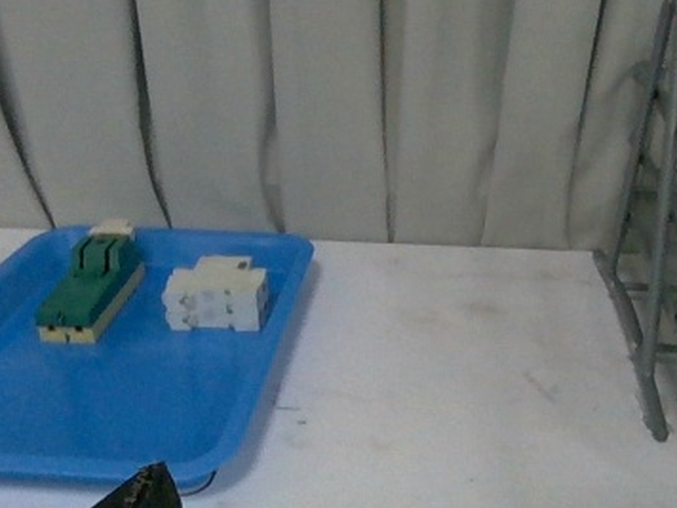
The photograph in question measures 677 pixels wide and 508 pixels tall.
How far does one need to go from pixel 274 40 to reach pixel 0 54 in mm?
251

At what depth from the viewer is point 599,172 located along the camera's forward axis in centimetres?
68.0

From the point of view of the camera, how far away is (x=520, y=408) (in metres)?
0.52

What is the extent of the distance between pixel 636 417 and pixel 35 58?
22.83 inches

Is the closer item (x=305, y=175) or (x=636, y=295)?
(x=636, y=295)

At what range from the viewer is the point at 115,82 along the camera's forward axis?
70.0 cm

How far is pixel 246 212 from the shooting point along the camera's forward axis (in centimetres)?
74.5

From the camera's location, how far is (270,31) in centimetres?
66.3

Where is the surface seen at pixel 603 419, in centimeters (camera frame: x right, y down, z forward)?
(18.4, 11.5, 50.7)

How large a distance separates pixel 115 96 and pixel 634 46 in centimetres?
45.1

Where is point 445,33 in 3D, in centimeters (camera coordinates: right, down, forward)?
(9.0, -18.2, 64.0)

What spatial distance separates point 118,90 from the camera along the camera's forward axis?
2.309 ft

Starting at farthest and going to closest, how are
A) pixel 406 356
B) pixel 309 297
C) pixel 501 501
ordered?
pixel 309 297, pixel 406 356, pixel 501 501

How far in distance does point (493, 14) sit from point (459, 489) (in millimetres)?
389

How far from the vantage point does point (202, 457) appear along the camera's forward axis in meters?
0.44

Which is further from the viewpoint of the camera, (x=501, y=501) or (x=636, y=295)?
(x=636, y=295)

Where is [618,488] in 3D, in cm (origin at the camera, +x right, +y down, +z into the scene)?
(17.4, 14.5, 44.9)

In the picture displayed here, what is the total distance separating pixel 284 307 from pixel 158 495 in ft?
1.70

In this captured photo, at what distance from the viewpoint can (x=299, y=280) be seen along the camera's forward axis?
0.65m

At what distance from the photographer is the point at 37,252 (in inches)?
27.83

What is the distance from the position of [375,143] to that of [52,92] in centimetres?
29.2

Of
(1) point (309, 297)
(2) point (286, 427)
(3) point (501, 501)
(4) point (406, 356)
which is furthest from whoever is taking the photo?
(1) point (309, 297)
